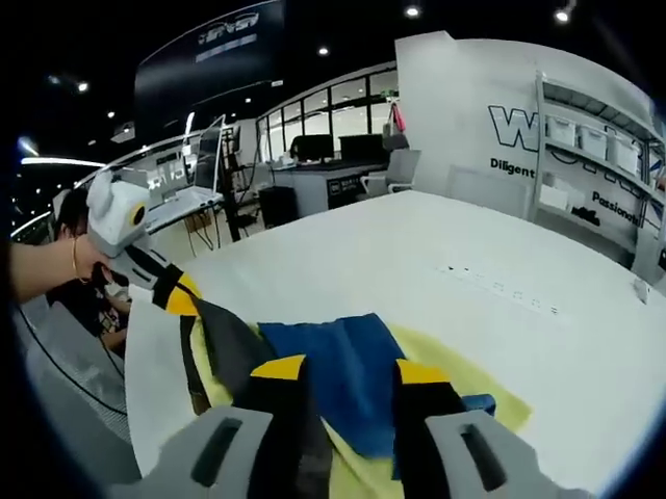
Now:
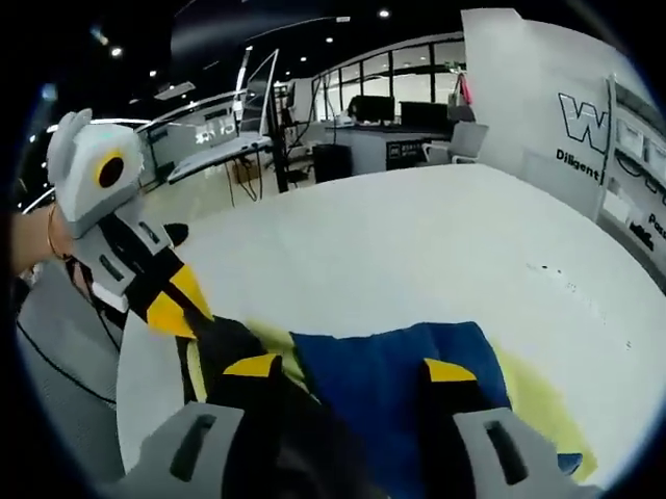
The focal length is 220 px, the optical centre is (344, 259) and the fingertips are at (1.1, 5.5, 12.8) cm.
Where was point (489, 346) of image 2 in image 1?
[385, 327]
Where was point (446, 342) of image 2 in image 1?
[354, 328]
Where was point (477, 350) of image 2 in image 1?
[375, 331]
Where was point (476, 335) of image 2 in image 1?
[375, 321]
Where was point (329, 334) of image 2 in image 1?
[281, 322]
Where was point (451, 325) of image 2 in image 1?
[358, 317]
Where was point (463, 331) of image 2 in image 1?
[366, 320]
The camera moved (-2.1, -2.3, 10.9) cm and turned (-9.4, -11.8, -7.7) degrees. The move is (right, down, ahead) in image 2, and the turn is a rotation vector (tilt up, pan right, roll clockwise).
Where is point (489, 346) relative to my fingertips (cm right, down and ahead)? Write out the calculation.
In image 1: (385, 327)
Lens distortion: too large to triangulate
Depth by eye ≈ 13.3 cm
Right of the camera ≈ 11.2 cm
Down from the camera ≈ 6.7 cm
Offset = (right, down, depth) - fingertips = (11.2, 6.7, 13.3) - (1.1, 5.5, 12.8) = (10.1, 1.2, 0.5) cm
If I closed now, would that point be between the fingertips? no
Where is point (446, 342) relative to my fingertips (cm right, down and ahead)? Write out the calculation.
In image 1: (354, 328)
Lens distortion: too large to triangulate
Depth by eye ≈ 14.8 cm
Right of the camera ≈ 7.9 cm
Down from the camera ≈ 6.4 cm
Offset = (right, down, depth) - fingertips = (7.9, 6.4, 14.8) - (1.1, 5.5, 12.8) = (6.8, 0.9, 2.0) cm
If I closed now, would that point be between the fingertips? no
